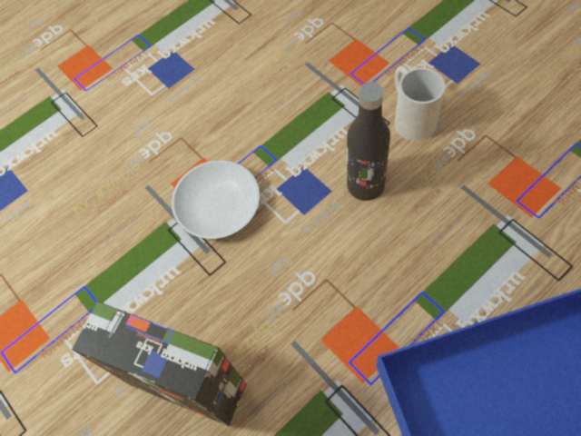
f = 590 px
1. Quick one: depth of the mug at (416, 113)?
908 mm
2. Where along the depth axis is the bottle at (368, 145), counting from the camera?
799 mm
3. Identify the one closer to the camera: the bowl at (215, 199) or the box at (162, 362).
the box
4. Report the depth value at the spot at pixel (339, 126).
997 mm
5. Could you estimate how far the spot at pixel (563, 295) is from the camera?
781 mm
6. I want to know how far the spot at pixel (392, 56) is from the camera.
1055 mm
